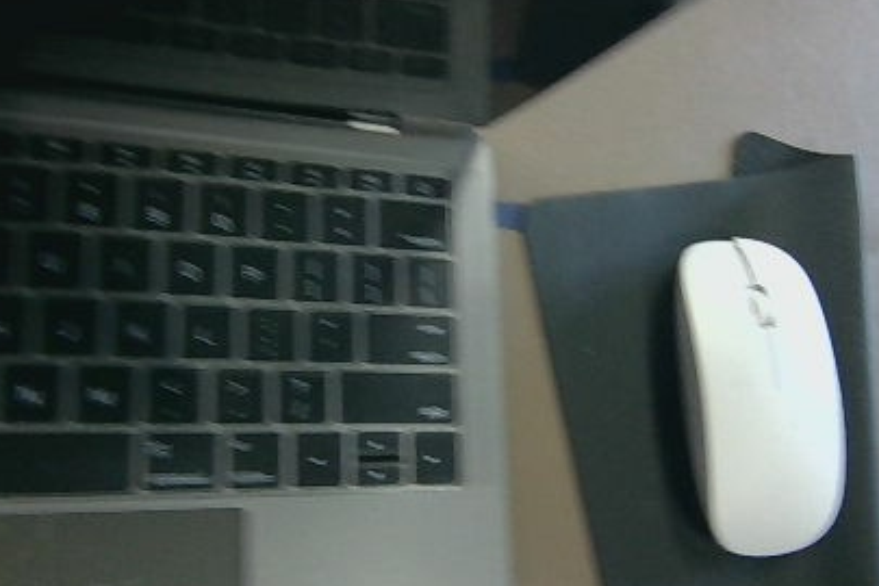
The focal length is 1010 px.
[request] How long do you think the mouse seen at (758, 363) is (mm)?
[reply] 113 millimeters
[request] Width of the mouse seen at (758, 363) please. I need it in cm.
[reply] 5.6 centimeters
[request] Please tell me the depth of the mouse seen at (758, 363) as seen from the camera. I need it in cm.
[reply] 35.2 centimeters
